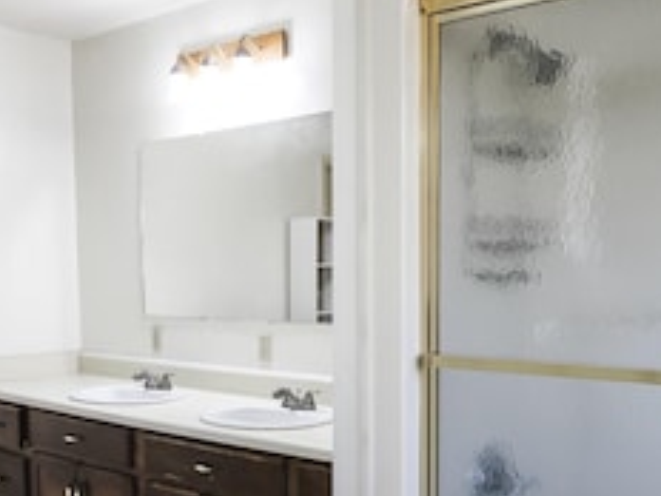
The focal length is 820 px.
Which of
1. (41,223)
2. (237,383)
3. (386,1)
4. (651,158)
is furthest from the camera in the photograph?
(41,223)

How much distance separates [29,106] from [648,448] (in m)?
3.52

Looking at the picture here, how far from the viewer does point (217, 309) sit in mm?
3609

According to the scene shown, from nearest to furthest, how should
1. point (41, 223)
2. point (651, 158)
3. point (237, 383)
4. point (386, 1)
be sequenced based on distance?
point (651, 158)
point (386, 1)
point (237, 383)
point (41, 223)

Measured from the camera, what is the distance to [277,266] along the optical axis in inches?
132

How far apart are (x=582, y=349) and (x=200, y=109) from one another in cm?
249

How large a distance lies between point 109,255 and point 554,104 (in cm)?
290

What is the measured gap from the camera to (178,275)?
12.4ft

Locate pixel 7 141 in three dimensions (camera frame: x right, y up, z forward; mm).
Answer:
(-1511, 480, 4080)

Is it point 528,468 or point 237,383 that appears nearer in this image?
point 528,468

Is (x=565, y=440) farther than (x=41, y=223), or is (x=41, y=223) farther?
(x=41, y=223)

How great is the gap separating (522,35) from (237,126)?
199 centimetres

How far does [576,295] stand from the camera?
1.60 metres

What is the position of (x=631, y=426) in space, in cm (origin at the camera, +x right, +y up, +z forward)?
(58, -34, 152)

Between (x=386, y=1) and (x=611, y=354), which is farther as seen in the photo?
(x=386, y=1)

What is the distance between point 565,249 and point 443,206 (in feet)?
0.98

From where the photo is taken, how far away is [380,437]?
1818 millimetres

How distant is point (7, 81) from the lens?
4094mm

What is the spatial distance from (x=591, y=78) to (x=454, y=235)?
0.42 meters

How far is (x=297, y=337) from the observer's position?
331 centimetres

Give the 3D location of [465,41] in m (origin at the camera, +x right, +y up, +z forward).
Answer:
(0.29, 0.43, 1.80)

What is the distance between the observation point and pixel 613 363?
1.54 m

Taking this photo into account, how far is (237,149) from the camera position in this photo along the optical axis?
3.54m
